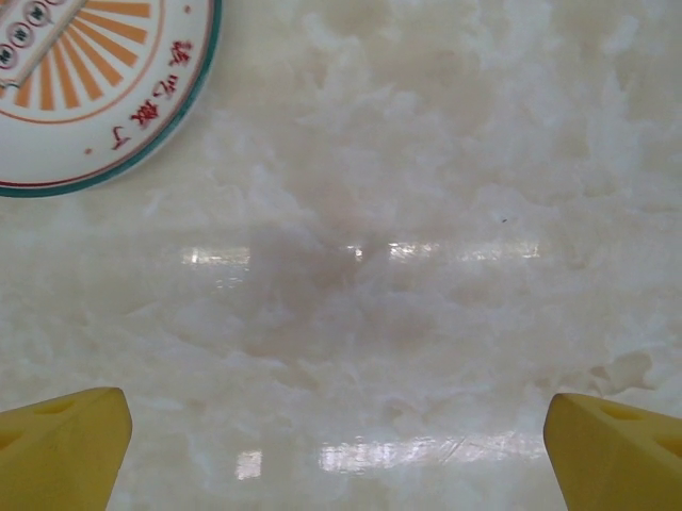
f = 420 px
Prompt: Which object lies further away from the lens, the spot at x=62, y=462 or the spot at x=201, y=393?
Response: The spot at x=201, y=393

Prompt: i need the depth for the spot at x=82, y=108
(Unit: cm)
Response: About 22.4 cm

Prompt: Need depth of the spot at x=180, y=164 from the camera. (Unit: cm)
Response: About 23.9 cm

Prompt: Give the 3D distance separating the spot at x=82, y=108 and the spot at x=180, y=164. (Unit: cm)
Response: About 5.8 cm

Prompt: What's the depth to the spot at x=409, y=130 in cm?
Response: About 24.2 cm

